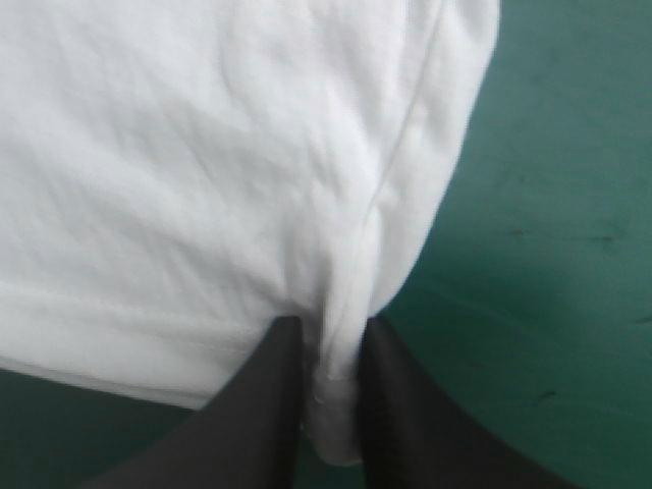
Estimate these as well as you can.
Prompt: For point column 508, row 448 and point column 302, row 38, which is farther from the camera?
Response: Probably point column 302, row 38.

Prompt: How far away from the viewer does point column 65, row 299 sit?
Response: I'd estimate 4.4 inches.

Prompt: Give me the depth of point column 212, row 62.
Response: Somewhere near 4.0 inches.

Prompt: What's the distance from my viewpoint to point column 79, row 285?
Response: Its depth is about 4.4 inches.

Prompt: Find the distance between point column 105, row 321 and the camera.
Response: 4.4 inches.

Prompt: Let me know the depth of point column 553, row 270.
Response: 4.1 inches, roughly.

